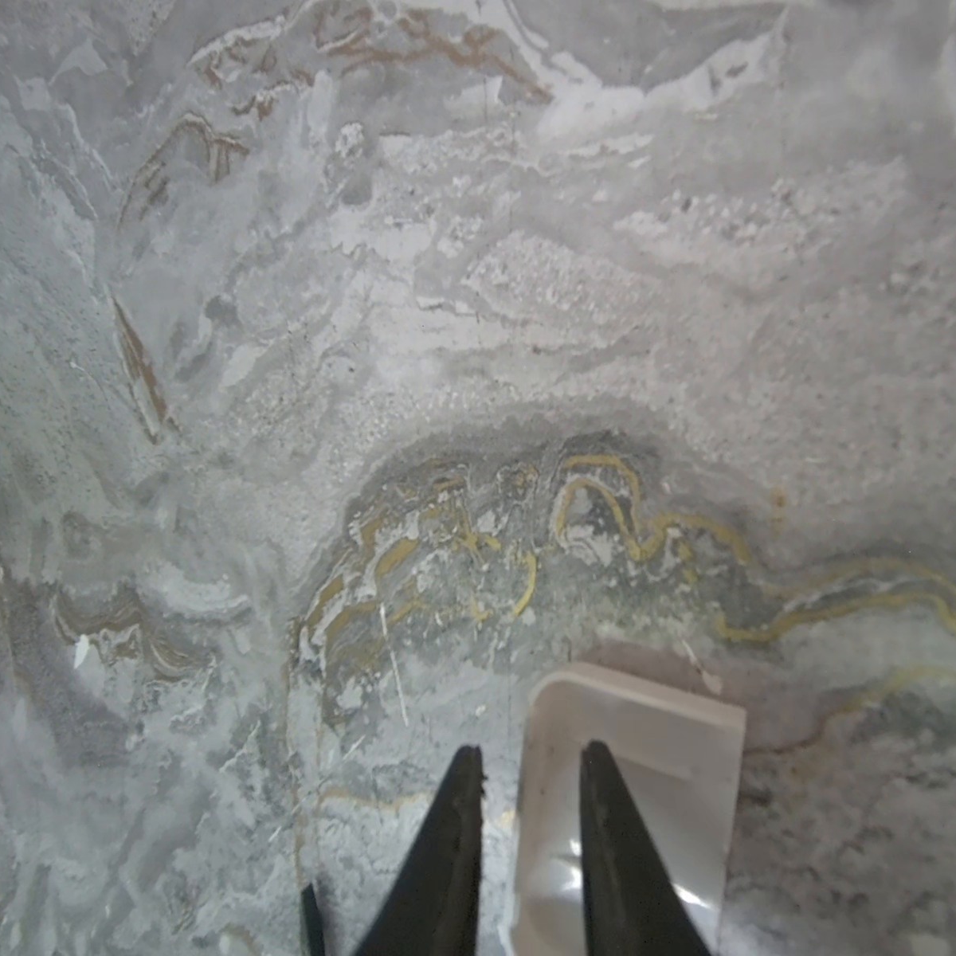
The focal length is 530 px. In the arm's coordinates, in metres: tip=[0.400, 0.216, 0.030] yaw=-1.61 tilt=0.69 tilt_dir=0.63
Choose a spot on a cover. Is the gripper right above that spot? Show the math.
Cover: pixel (662, 727)
Where the gripper would land: (553, 741)
Gap right in the picture ≈ 0.022 m
Gap up in the picture ≈ 0.007 m
Picture right, in the arm's axes = (cos(yaw), sin(yaw)) = (cos(-1.61), sin(-1.61)) = (-0.039, -0.999)
Picture up, in the arm's axes = (-sin(yaw), cos(yaw)) = (0.999, -0.039)
Move = gap right × picture right + gap up × picture up = 0.022 × (-0.039, -0.999) + 0.007 × (0.999, -0.039) = (0.006, -0.022) m
Target = tip + move = (0.400, 0.216) + (0.006, -0.022) = (0.406, 0.194) m
Length of the move = √(0.006² + (-0.022)²) = 0.023 m
Lined up (within 0.02 m)? 0.023 ≥ 0.02, so no
